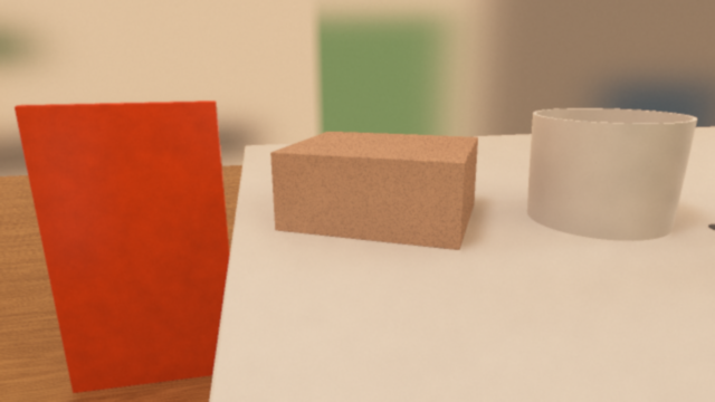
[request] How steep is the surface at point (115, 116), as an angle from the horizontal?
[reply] 90 degrees
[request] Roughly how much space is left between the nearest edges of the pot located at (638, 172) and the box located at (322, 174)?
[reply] 5.6 cm
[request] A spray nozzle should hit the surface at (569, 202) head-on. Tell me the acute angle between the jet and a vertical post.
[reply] 88 degrees
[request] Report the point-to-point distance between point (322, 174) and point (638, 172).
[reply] 28.4 cm
